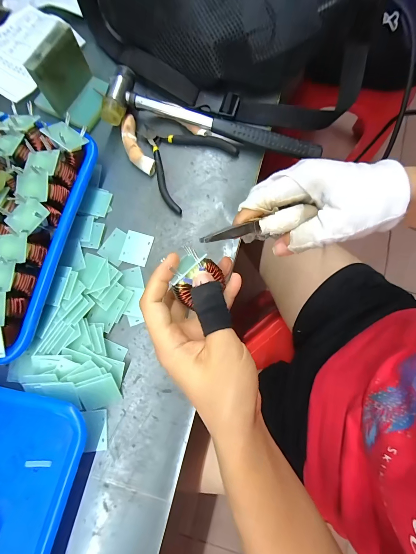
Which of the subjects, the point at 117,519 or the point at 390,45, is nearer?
the point at 117,519

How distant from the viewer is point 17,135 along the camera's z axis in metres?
0.267

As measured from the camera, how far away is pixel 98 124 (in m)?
0.316

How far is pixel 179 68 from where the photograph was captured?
306 mm

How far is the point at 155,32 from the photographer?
298mm

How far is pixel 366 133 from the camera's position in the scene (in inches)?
29.81

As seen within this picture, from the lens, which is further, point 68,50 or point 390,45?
point 390,45

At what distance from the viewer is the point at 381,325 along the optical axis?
0.348 m

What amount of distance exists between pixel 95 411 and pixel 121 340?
0.224 ft

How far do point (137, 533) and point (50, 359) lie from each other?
17.1 cm

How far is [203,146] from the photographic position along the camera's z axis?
31.1 centimetres

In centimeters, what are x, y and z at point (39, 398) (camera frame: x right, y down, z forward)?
(-14.6, 10.5, 22.8)

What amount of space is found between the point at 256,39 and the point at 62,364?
388 millimetres

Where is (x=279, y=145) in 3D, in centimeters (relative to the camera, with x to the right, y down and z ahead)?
(7.9, -14.7, 29.4)

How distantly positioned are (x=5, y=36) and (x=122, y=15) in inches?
6.27

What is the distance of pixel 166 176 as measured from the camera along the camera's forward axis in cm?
30.4

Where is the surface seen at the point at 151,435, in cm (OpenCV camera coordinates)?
(-5.3, 14.9, 24.7)

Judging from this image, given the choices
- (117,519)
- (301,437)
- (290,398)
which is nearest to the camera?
(117,519)

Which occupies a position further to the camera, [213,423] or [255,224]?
[255,224]

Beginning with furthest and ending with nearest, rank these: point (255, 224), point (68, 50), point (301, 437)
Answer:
point (301, 437) > point (68, 50) > point (255, 224)

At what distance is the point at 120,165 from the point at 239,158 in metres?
0.140

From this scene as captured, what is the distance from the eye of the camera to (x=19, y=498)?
23.2cm

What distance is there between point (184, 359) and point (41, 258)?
18.1 cm
